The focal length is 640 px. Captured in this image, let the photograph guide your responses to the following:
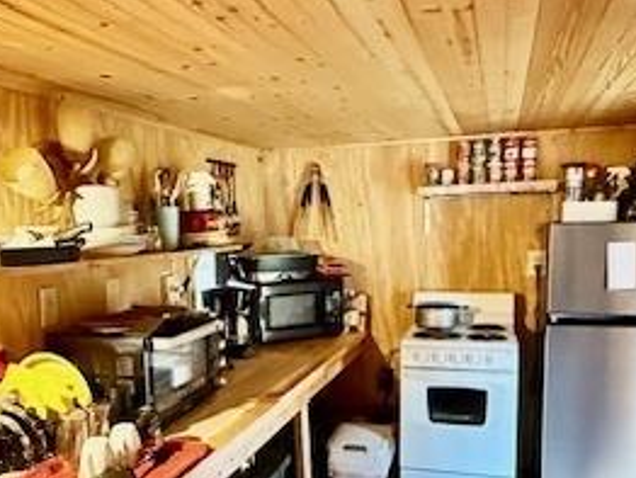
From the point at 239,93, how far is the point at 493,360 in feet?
5.75

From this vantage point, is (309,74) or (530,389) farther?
(530,389)

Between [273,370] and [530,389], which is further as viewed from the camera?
[530,389]

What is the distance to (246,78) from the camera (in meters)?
2.13

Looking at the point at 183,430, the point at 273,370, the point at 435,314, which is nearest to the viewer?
the point at 183,430

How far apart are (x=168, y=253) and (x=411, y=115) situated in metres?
1.29

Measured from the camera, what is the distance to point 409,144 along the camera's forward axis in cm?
378

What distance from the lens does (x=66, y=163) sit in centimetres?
226

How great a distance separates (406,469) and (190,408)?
4.67ft

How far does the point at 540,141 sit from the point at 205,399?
7.65ft

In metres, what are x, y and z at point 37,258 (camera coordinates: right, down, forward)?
(-0.73, 0.06, 1.65)

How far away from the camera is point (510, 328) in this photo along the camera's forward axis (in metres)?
3.54

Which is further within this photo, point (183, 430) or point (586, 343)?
point (586, 343)

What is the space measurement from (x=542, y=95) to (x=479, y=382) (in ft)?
4.43

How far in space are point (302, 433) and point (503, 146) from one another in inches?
73.8

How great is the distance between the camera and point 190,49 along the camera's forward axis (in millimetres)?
1775

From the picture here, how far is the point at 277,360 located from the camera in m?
3.03

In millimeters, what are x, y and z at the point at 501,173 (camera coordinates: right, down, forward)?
(978, -330, 3562)

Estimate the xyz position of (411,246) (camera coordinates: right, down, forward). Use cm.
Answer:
(54, 6, 378)

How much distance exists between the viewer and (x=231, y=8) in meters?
1.47

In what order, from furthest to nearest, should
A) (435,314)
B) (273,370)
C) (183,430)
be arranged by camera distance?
(435,314), (273,370), (183,430)

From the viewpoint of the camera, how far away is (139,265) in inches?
108

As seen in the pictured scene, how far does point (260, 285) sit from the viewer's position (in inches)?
132
